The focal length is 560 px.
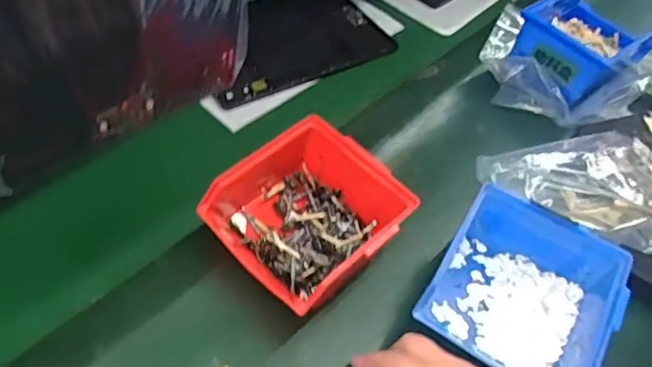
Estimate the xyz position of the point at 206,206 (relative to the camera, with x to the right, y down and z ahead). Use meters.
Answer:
(-0.095, 0.018, 0.429)

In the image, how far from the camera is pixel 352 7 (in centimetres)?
72.6

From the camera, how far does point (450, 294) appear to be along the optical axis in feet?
1.578

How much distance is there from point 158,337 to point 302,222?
156mm

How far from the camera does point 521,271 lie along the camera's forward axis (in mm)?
503

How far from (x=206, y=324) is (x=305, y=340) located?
0.259 feet

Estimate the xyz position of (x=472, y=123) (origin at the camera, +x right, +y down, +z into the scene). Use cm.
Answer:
(15.2, -6.3, 62.6)

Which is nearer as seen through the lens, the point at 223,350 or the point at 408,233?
the point at 223,350

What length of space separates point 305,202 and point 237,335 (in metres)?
0.135

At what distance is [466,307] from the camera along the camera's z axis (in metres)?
0.474

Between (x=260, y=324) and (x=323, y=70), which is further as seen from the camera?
(x=323, y=70)

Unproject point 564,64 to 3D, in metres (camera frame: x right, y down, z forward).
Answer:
(0.245, -0.123, 0.632)

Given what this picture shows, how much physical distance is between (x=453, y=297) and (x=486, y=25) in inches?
14.71

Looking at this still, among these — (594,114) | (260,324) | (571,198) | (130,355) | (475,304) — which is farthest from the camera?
(594,114)

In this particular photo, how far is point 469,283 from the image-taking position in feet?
1.606

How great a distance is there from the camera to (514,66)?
2.049 feet

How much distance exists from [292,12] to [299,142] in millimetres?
269

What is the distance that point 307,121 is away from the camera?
479 mm

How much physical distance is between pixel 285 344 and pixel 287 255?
71mm

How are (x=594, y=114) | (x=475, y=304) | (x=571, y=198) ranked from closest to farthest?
(x=475, y=304) < (x=571, y=198) < (x=594, y=114)

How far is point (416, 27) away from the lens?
27.94 inches

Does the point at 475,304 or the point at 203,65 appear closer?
the point at 203,65

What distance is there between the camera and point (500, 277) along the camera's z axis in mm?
497
